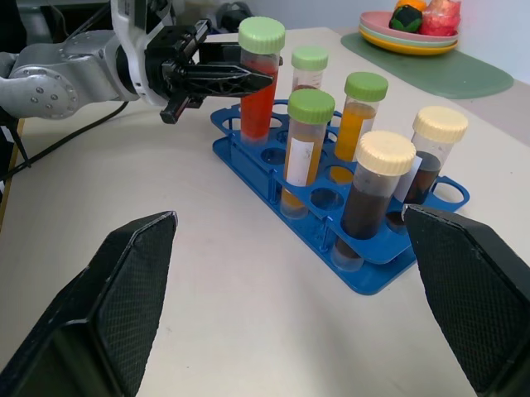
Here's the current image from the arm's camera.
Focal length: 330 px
What's the grasp width for the white label @ (301,152), in millimeters? Leave out the unit.
17
